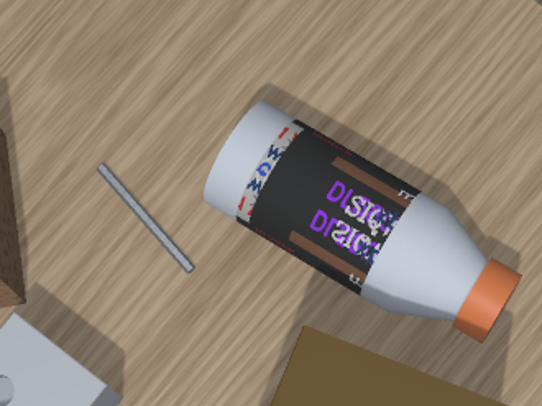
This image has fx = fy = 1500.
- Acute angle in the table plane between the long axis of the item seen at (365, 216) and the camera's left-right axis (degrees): 32
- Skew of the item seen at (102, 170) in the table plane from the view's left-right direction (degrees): 49
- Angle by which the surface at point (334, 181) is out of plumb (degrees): 79
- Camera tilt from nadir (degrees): 16
